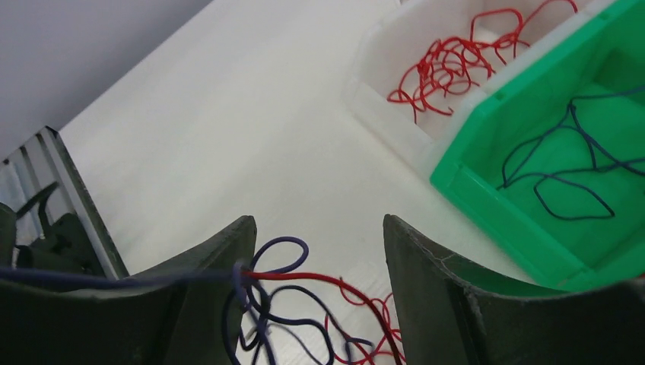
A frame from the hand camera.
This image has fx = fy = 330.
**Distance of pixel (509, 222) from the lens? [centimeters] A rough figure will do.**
21 centimeters

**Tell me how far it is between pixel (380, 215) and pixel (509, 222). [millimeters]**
100 millimeters

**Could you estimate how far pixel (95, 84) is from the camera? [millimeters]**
528 millimeters

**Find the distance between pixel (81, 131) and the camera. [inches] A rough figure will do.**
19 inches

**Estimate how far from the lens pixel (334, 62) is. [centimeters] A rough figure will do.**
38 centimeters

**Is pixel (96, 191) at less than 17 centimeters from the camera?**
no

